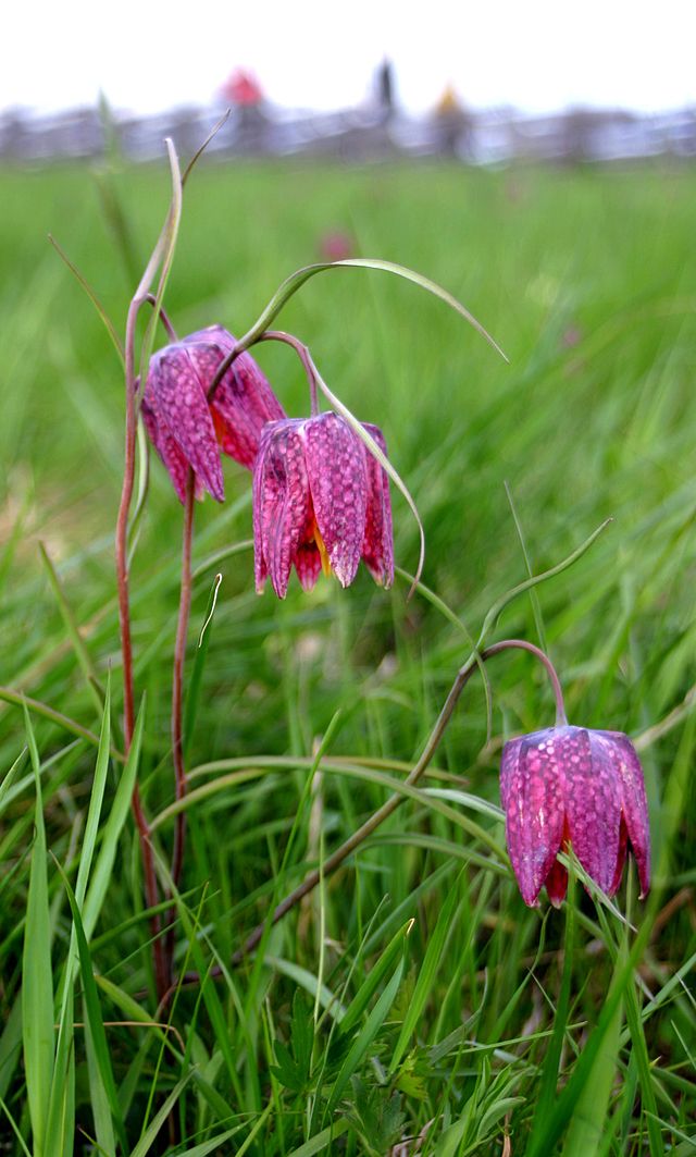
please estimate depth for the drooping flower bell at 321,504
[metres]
0.403
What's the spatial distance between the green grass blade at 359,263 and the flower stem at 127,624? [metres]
0.106
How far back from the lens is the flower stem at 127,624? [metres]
0.423
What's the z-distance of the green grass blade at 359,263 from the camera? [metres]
0.375
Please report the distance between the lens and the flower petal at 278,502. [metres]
0.410
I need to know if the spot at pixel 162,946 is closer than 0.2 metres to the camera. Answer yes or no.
No
